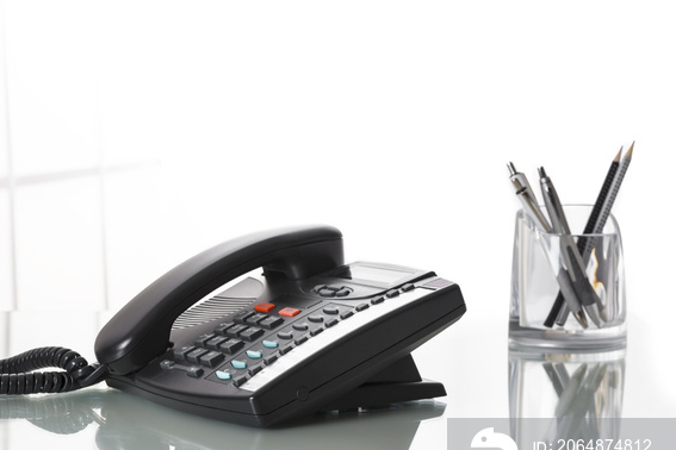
The silver pen @ 546,229 measures 1.1 centimetres across.
Of the black telephone @ 235,337 and the clear glass pencil holder @ 568,286, the camera is farther from the clear glass pencil holder.
The camera is separated from the silver pen @ 546,229 by 104.5 centimetres.
